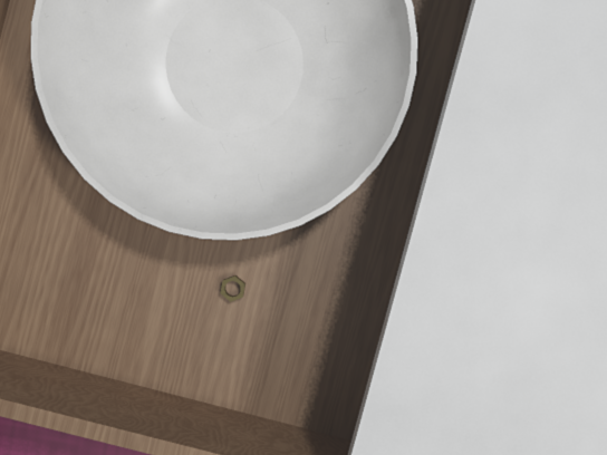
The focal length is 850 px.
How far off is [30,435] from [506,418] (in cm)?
38.4

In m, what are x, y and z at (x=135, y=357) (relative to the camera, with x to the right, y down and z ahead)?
(-0.095, 0.074, 0.488)

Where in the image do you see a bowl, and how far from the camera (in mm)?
(223, 52), 475 mm

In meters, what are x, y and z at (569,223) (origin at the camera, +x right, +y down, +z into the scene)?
(0.117, -0.002, 0.372)

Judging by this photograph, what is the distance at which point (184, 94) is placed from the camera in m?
0.477

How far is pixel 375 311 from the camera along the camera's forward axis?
0.487m

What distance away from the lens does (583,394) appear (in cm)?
37.6

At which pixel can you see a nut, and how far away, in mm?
[229,296], 480 mm

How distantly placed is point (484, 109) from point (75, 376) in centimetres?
26.7

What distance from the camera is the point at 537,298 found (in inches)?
14.70

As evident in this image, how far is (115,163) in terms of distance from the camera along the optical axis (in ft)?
1.469

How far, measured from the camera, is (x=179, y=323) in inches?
19.19

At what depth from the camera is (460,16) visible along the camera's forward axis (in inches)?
18.85

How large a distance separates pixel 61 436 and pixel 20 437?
2.9 centimetres

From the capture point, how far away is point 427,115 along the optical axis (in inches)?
18.96
